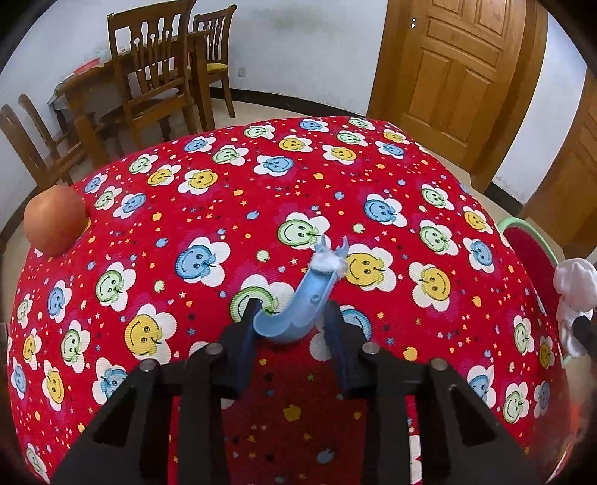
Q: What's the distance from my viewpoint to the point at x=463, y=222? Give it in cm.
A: 17.6 cm
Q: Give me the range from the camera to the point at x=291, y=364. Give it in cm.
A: 10.7 cm
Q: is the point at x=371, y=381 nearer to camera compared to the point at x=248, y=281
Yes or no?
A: Yes
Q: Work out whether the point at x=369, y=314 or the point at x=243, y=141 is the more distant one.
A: The point at x=243, y=141
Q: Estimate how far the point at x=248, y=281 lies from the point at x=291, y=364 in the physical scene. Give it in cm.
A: 5.5 cm
